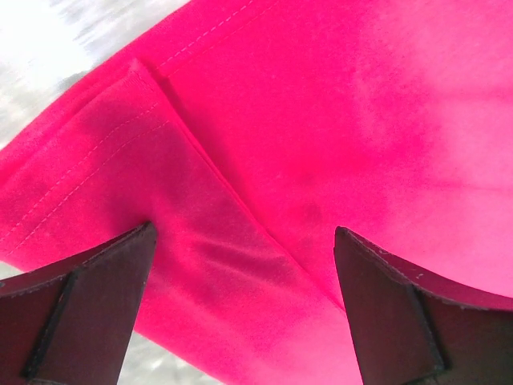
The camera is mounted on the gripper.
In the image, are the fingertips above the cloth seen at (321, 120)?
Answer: no
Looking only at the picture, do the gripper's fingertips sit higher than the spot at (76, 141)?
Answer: no
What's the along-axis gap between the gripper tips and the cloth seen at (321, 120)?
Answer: 38mm
